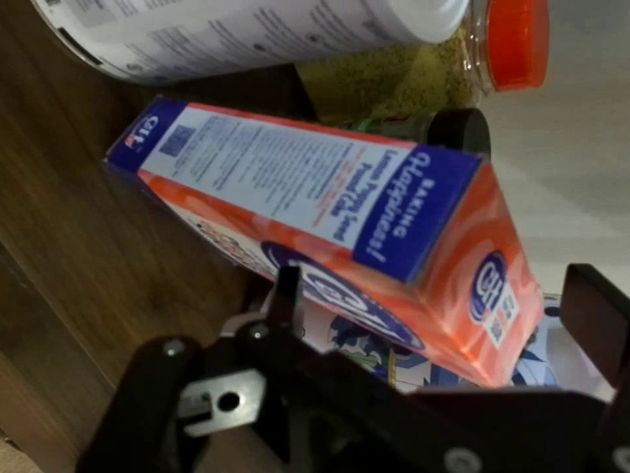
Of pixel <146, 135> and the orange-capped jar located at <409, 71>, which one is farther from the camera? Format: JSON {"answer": "orange-capped jar located at <409, 71>"}
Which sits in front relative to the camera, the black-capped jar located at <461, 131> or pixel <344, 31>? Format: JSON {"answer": "pixel <344, 31>"}
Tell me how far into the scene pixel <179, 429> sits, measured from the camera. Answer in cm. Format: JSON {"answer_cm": 9.4}
